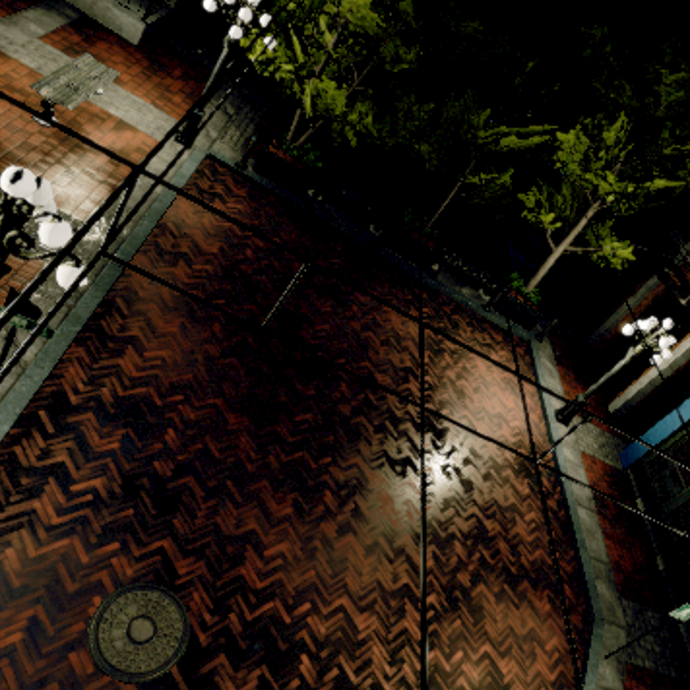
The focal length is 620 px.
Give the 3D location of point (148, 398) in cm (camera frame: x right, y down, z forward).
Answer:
(-271, 74, 951)

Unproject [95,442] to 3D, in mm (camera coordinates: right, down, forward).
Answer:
(-3087, 1231, 8654)

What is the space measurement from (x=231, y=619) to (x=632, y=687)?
7079 millimetres

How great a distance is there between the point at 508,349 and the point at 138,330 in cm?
963

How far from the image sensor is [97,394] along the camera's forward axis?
9150mm

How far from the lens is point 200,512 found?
342 inches

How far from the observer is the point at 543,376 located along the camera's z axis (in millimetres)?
15892

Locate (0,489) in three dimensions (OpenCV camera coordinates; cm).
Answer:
(-373, 159, 773)

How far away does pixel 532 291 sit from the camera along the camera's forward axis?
1722 cm

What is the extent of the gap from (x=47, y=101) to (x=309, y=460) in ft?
26.1

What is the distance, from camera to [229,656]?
25.1 feet

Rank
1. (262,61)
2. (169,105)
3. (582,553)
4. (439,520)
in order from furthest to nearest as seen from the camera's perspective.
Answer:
(169,105), (262,61), (582,553), (439,520)

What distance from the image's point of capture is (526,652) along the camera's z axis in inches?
383

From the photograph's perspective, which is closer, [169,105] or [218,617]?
[218,617]

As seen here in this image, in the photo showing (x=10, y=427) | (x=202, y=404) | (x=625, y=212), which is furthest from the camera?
(x=625, y=212)

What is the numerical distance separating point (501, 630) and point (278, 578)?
12.6 feet

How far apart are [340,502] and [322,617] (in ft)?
6.00

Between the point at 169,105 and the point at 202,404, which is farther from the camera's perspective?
the point at 169,105

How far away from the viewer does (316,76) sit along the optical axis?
13971 mm

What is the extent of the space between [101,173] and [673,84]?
37.8 feet

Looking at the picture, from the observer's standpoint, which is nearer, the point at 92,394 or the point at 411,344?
the point at 92,394

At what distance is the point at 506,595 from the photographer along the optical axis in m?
10.3

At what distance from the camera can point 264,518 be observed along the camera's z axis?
29.8ft
